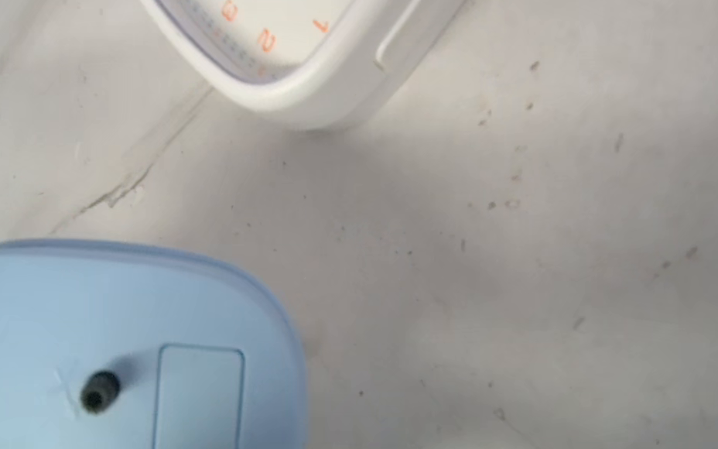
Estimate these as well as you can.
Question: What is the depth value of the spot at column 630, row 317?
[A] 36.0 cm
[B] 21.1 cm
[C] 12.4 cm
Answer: [C] 12.4 cm

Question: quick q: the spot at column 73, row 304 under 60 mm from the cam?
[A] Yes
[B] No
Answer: [B] No

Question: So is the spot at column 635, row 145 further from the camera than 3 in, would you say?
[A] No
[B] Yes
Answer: [B] Yes

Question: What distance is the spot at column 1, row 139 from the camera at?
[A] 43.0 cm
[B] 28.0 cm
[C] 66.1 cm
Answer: [B] 28.0 cm

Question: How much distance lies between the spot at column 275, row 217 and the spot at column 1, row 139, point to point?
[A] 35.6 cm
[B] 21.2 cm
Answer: [B] 21.2 cm

